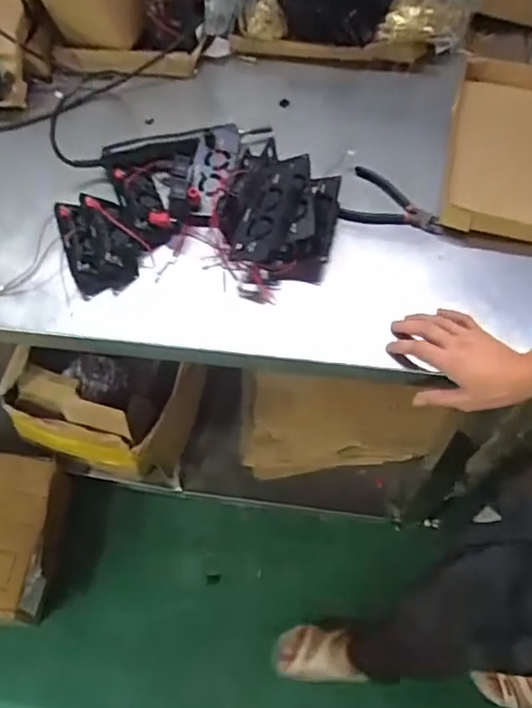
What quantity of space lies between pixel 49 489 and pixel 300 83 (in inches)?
38.78

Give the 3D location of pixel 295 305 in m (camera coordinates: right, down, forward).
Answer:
(0.038, -0.062, 0.762)

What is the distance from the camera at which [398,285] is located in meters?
0.773

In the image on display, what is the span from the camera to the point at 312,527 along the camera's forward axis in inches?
53.93

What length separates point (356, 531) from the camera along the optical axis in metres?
1.353

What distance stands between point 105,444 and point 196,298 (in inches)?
25.81

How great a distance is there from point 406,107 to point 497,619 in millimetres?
813

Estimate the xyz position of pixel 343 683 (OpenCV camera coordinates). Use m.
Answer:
(0.161, 0.681, 1.236)

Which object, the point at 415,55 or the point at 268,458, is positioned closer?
the point at 415,55

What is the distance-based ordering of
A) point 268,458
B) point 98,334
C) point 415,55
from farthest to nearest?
1. point 268,458
2. point 415,55
3. point 98,334

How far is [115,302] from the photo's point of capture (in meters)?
0.750

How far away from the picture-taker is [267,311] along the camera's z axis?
0.753 m

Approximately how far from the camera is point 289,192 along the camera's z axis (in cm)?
75.7

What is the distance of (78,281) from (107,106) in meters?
0.335

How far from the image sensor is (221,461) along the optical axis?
1.532 meters

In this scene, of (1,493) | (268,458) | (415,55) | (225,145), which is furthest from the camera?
(268,458)

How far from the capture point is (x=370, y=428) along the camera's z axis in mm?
1334

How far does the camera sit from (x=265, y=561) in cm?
136.6

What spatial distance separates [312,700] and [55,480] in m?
0.749

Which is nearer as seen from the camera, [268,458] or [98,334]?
[98,334]

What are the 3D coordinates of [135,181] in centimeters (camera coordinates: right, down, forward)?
(-17.7, -23.4, 80.9)

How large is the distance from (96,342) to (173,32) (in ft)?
1.924

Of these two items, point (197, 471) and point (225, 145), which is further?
point (197, 471)
